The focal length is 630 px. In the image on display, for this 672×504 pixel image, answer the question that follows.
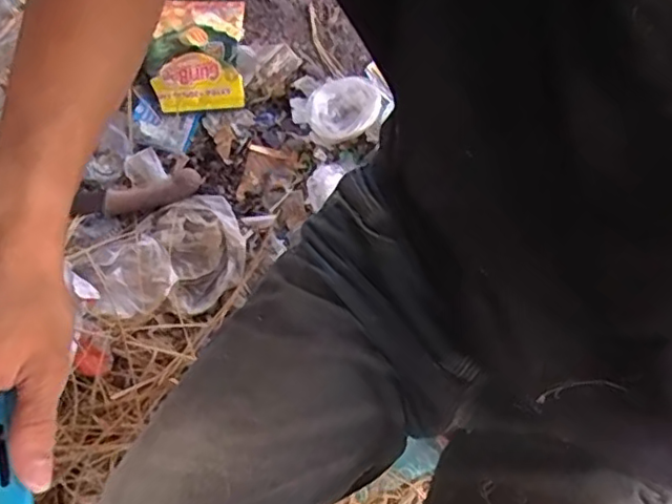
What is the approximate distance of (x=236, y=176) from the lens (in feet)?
2.907

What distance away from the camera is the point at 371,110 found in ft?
2.902

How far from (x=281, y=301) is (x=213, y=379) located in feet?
0.267

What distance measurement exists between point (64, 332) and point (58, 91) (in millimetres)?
141

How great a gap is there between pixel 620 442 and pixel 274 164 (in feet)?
1.948

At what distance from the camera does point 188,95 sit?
902 mm

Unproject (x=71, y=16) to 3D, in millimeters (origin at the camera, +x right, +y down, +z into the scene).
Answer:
(-160, -143, 380)

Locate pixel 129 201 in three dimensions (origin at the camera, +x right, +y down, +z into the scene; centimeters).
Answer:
(-28.4, -7.0, 86.4)

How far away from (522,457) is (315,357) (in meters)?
0.176

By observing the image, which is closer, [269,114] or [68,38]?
[68,38]

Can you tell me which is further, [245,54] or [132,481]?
[245,54]

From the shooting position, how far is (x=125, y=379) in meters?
0.763

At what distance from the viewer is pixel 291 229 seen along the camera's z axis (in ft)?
2.837

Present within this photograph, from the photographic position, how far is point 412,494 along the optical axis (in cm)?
73.3

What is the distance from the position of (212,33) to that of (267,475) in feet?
2.217

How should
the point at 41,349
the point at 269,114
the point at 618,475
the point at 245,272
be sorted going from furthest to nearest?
the point at 269,114, the point at 245,272, the point at 618,475, the point at 41,349

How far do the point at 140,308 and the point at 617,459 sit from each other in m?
0.575

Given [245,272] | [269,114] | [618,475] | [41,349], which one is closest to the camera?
[41,349]

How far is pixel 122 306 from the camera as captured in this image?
782 mm

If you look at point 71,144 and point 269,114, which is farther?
point 269,114

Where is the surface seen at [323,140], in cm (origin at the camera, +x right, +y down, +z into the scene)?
(-1.7, -15.8, 88.7)

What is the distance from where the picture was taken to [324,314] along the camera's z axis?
0.505m

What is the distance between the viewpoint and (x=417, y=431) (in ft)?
1.715
